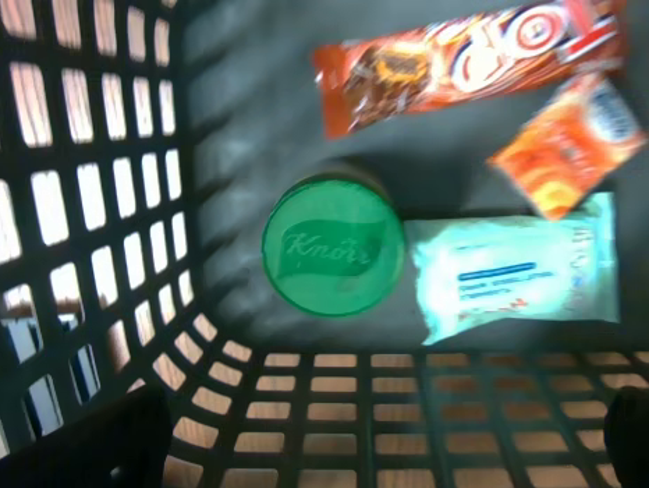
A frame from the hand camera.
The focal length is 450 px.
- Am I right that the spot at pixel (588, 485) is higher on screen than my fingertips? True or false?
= false
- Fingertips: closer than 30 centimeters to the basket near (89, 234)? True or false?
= true
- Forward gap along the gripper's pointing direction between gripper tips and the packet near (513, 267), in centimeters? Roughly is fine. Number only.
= 18
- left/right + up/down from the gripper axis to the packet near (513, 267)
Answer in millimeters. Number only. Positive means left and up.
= -79, -59
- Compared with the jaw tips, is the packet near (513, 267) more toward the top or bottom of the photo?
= top
